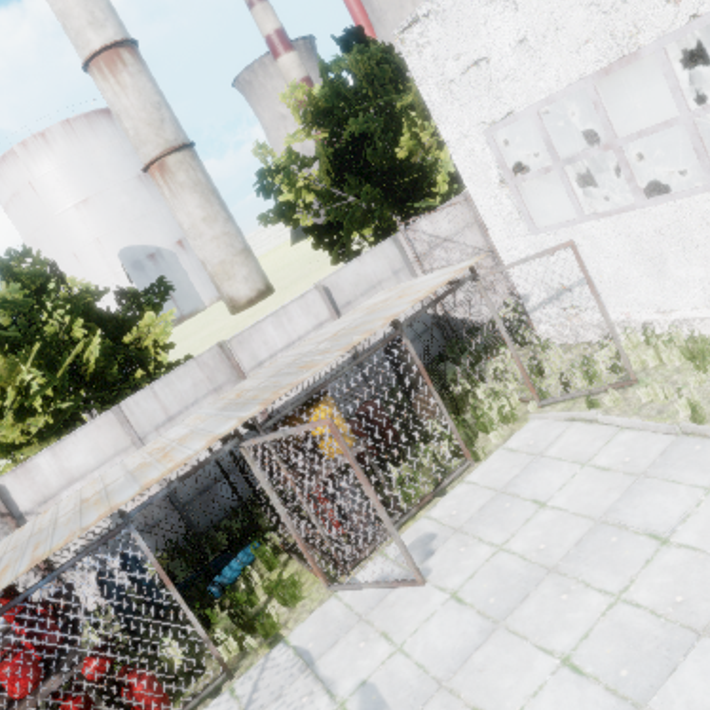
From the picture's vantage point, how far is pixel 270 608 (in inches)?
399

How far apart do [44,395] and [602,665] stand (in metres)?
12.9

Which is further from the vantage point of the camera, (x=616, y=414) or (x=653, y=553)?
(x=616, y=414)

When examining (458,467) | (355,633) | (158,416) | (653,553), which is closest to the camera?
(653,553)

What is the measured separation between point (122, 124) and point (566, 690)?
205 feet

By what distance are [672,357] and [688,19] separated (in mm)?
5427

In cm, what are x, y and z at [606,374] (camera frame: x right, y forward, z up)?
(486, 1196, -35)

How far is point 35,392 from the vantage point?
13.5 meters

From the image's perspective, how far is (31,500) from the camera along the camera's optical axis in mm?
13032

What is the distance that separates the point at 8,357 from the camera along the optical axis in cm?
1415

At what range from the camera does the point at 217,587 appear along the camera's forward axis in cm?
1163

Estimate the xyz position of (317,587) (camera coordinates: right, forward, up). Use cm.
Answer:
(-63, 1034, -384)

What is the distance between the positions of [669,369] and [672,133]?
9.32 meters

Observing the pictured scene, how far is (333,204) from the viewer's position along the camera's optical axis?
62.7ft

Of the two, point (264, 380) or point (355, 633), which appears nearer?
point (355, 633)

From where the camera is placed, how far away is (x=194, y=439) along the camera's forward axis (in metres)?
9.85

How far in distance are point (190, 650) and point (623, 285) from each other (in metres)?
10.4

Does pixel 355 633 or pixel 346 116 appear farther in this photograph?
pixel 346 116

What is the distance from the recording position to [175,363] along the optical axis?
15661 millimetres

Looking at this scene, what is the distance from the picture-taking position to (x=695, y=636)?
6.29m

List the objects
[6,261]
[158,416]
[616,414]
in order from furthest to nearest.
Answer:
[6,261], [158,416], [616,414]

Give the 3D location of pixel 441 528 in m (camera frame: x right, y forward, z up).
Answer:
(1.39, 10.10, -2.79)

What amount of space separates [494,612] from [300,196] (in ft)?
47.6
